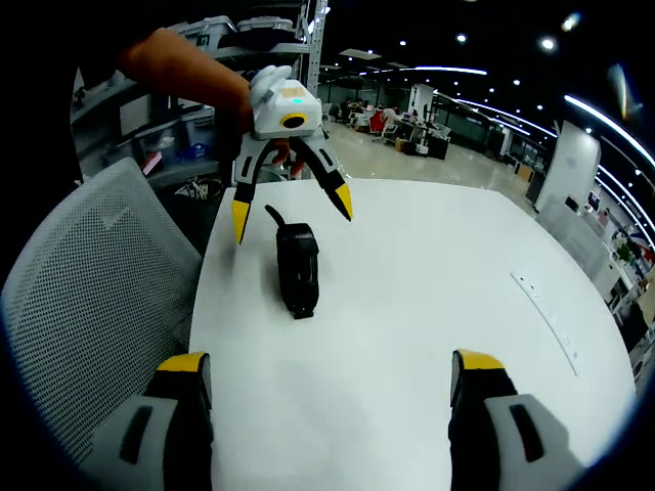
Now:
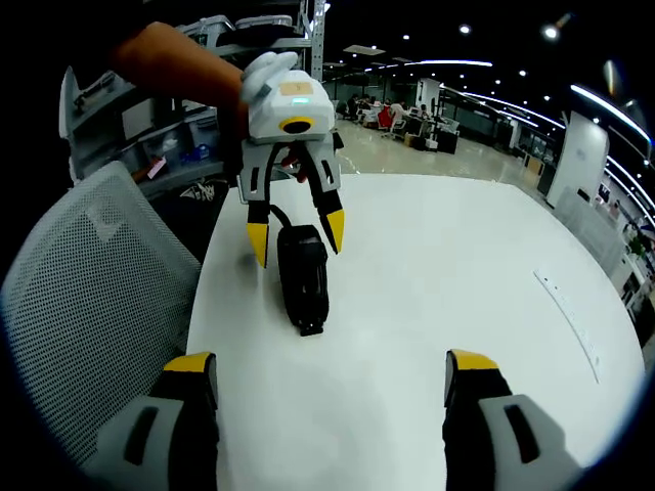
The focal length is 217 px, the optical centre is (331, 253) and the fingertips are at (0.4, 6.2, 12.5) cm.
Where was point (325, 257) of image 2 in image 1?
[317, 250]
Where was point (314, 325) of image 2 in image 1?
[306, 309]
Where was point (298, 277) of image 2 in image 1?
[293, 266]
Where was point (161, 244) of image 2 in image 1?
[166, 237]
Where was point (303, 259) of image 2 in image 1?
[298, 250]
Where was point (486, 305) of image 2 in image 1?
[466, 303]
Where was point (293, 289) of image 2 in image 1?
[289, 277]
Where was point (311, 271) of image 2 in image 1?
[305, 261]
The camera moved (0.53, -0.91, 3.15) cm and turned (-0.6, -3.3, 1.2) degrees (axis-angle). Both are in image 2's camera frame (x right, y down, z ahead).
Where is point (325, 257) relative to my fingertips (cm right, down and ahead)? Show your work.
Same point in image 1: (317, 250)
Lens distortion: small
Corrected for the turn = (317, 250) rotated by (0.6, 3.3, -1.2) degrees = (329, 248)
Parallax in y = 248 - 257 = -9 px, too small to triangulate
Depth by eye: about 20.3 cm
Right of the camera = (x - centre x) * depth / focal length = (325 - 331) * 20.3 / 217 = -0.6 cm
Down from the camera = (y - centre y) * depth / focal length = (257 - 253) * 20.3 / 217 = 0.4 cm
Offset = (right, down, depth) - fingertips = (-0.6, 0.4, 20.3) - (0.4, 6.2, 12.5) = (-1.0, -5.8, 7.8) cm
Would the fingertips close on that exact spot? no
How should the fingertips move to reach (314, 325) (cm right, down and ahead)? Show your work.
Same point in image 1: (306, 309)
Lens distortion: small
Corrected for the turn = (306, 309) rotated by (0.6, 3.3, -1.2) degrees = (320, 307)
Parallax in y = 307 - 325 = -18 px
Pixels from centre = 307 - 253 = 54 px
Depth = (focal length * move down - pixels from centre * move ahead) / parallax = (217 * (-0.91) - 54 * 3.15) / (-18) = (-197.47 - 170.1) / (-18) = -367.57 / (-18) = 20.4 cm
Right of the camera: about -1.6 cm
Down from the camera: about 7.1 cm
Offset = (right, down, depth) - fingertips = (-1.6, 7.1, 20.4) - (0.4, 6.2, 12.5) = (-2.0, 0.9, 7.9) cm
Would the fingertips close on that exact spot? no
